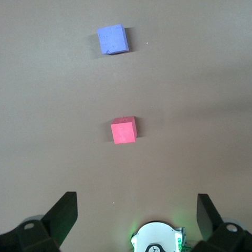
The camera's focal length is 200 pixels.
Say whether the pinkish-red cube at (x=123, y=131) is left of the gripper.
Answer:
Yes
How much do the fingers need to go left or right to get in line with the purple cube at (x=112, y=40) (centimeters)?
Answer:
Left by 8.1 cm
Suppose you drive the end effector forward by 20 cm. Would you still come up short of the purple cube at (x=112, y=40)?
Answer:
Yes
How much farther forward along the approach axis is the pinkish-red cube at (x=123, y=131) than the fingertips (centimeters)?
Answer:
40.3 cm
